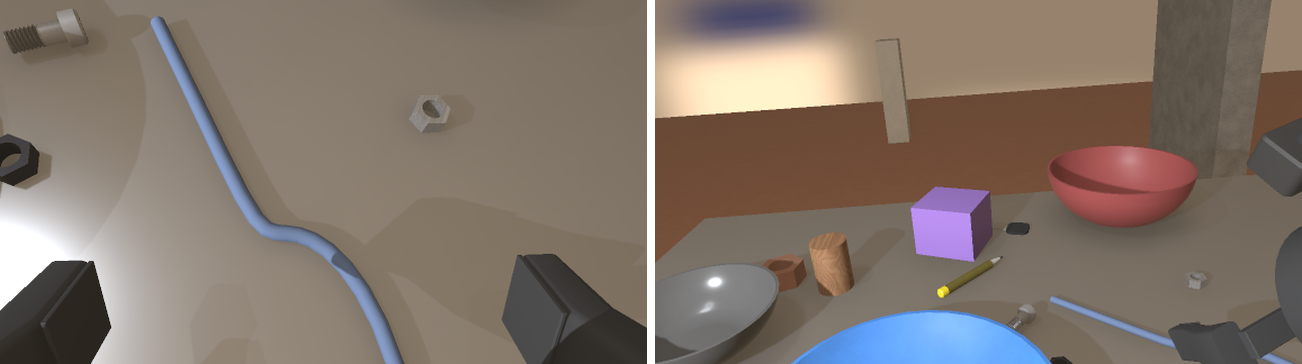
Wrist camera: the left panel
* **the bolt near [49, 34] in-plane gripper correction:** left by 110 millimetres, up by 50 millimetres
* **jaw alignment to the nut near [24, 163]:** left by 106 millimetres, up by 8 millimetres
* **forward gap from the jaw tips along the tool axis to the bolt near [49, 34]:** 112 millimetres
